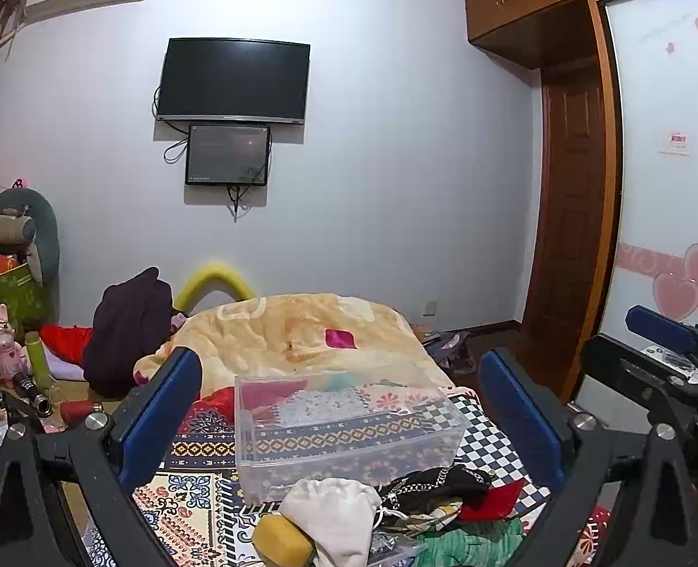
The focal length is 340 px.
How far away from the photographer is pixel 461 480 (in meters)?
0.264

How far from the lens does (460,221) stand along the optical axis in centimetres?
201.4

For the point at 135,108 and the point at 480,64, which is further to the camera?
the point at 480,64

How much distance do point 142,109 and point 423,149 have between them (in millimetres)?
1555

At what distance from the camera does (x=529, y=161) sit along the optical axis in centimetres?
210.5

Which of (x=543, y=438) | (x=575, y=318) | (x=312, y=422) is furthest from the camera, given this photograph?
(x=575, y=318)

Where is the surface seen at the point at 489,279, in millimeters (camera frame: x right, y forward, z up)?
(994, 2232, 16)

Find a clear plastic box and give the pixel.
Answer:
(347, 426)

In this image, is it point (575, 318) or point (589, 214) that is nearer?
point (589, 214)

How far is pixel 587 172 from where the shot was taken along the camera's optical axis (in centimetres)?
167.7

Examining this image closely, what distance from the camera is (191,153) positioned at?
134.3 cm

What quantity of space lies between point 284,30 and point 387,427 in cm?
181.4

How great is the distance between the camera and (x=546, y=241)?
2095mm

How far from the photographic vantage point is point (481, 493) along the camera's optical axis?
261mm

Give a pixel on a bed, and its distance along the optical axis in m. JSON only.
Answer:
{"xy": [210, 497], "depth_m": 0.295}

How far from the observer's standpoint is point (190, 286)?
154.9 centimetres

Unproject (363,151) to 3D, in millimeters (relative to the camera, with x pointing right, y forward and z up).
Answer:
(80, 1689, 699)

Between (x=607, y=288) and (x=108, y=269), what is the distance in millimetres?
2369

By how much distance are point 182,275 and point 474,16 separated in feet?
7.888
